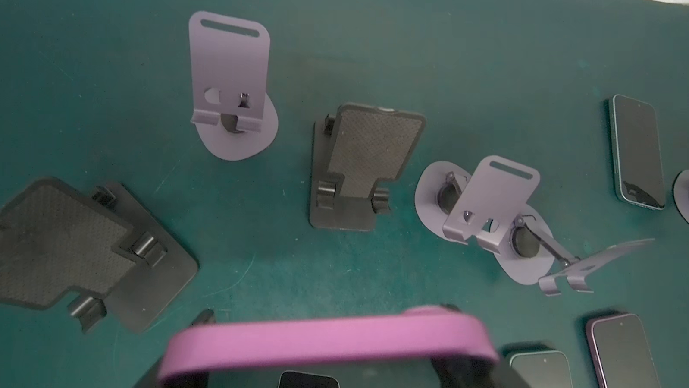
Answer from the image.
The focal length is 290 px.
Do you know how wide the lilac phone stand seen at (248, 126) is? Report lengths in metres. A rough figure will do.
about 0.06 m
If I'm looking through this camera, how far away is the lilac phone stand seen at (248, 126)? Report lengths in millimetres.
about 256 mm
